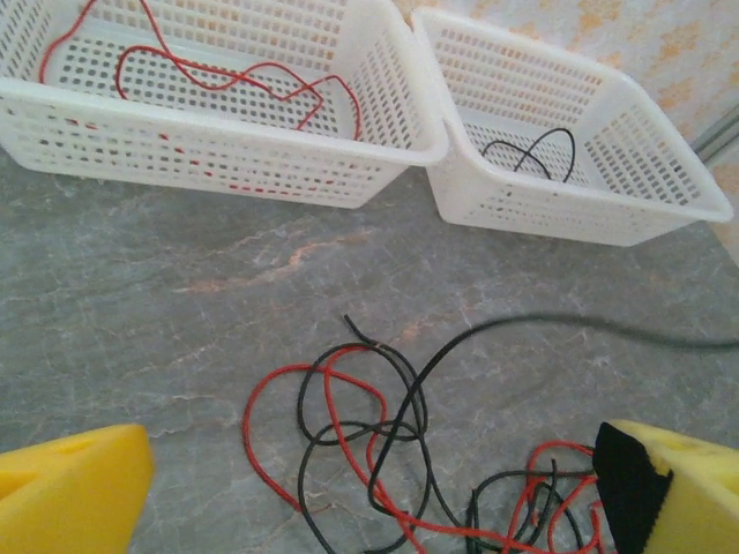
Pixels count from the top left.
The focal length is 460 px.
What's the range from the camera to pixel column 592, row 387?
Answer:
41.7 cm
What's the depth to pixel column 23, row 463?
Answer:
7.4 cm
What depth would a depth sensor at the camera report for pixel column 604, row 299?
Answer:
49.5 cm
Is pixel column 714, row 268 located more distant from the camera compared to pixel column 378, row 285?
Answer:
Yep
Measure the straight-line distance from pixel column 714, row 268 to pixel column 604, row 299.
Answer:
25.4 cm
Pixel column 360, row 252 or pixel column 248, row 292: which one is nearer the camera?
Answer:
Pixel column 248, row 292
